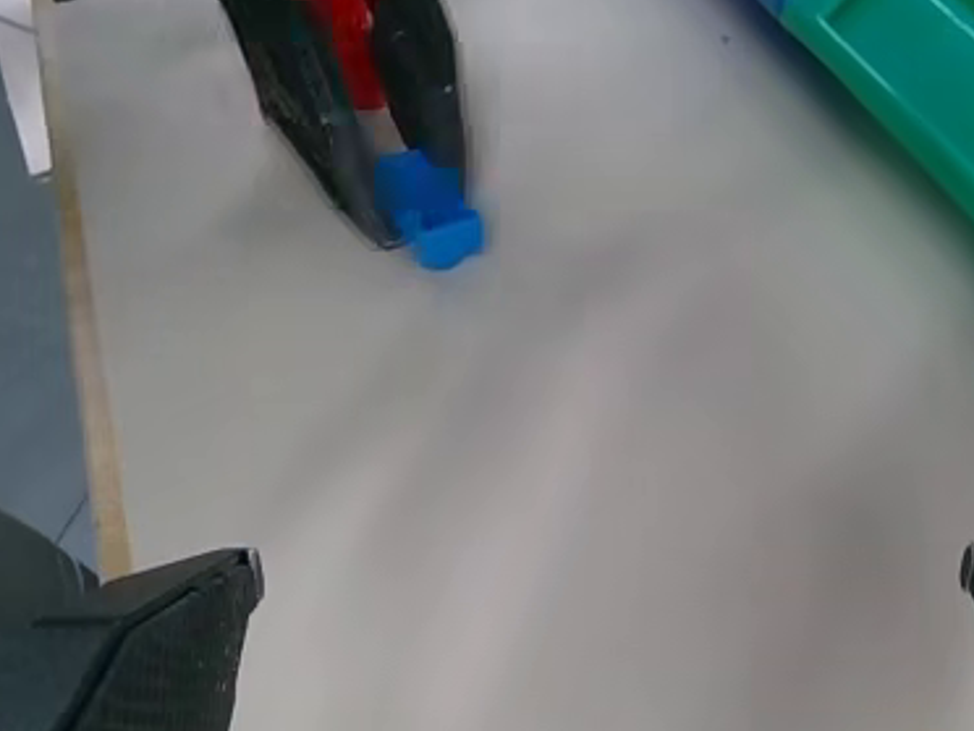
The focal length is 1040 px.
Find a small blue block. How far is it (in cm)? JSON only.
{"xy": [417, 189], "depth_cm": 23.5}
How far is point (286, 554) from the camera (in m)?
0.20
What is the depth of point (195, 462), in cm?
20.9
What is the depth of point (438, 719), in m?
0.17
